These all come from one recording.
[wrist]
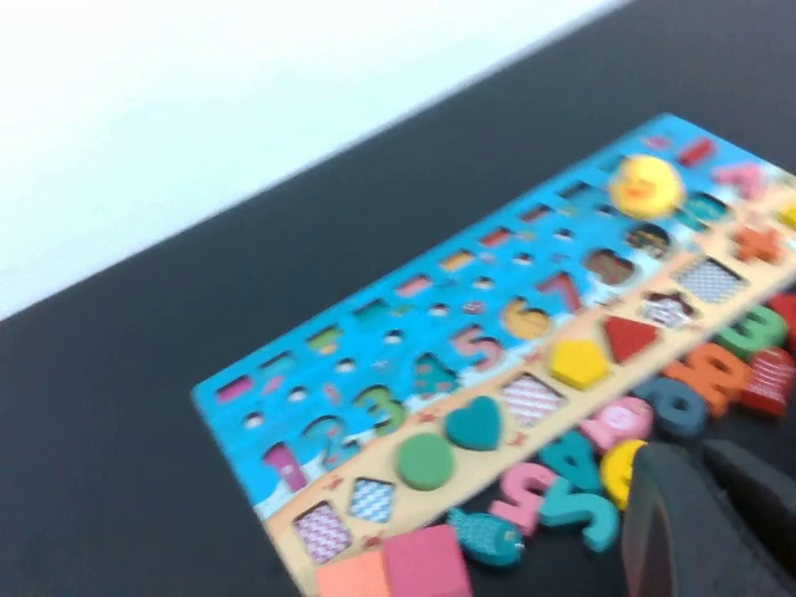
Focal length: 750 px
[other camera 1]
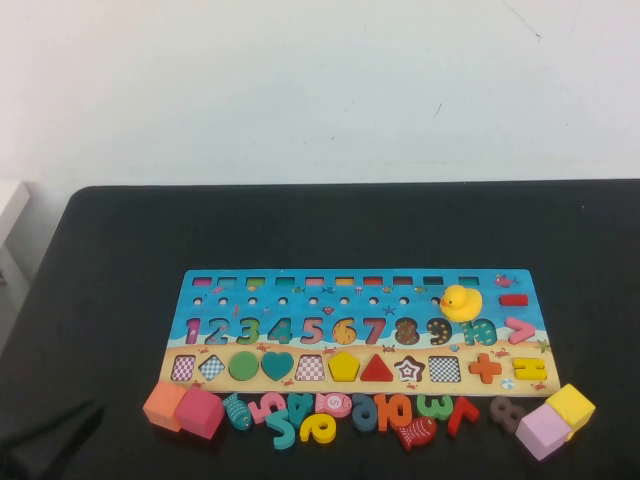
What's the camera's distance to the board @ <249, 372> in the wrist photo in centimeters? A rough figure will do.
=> It's about 53 cm away.
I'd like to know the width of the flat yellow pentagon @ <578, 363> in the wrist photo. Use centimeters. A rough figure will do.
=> Close to 4 cm.
